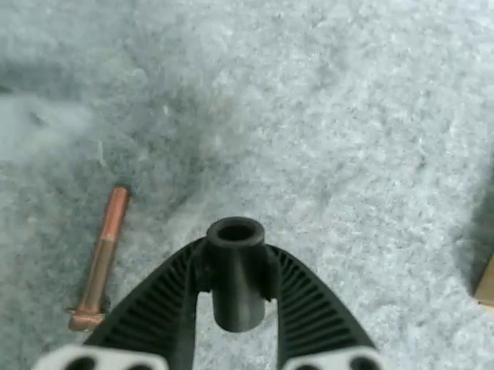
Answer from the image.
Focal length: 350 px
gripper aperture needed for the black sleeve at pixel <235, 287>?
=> Roughly 1.0 inches.
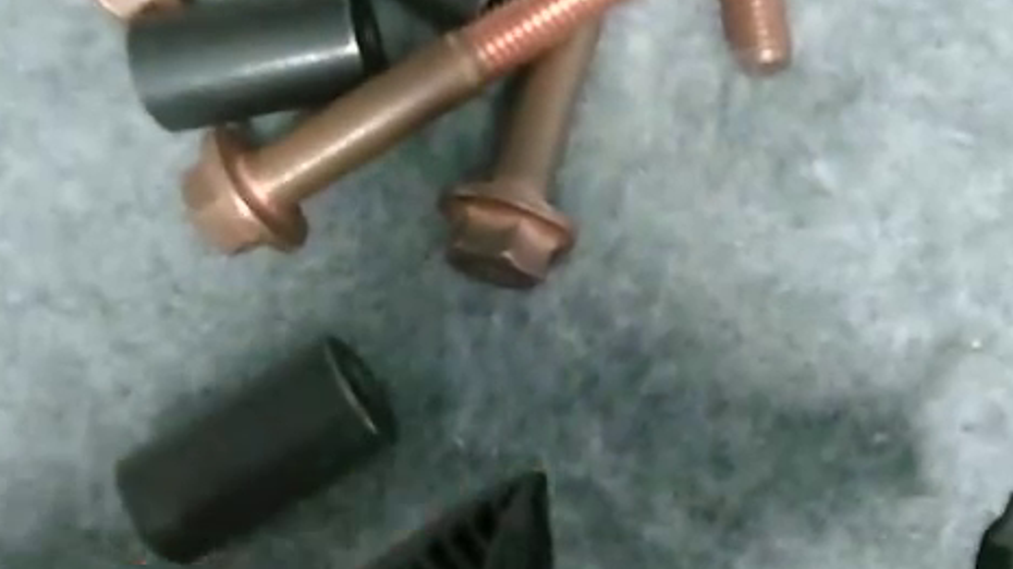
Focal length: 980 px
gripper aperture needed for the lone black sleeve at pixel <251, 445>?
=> Roughly 0.7 inches.
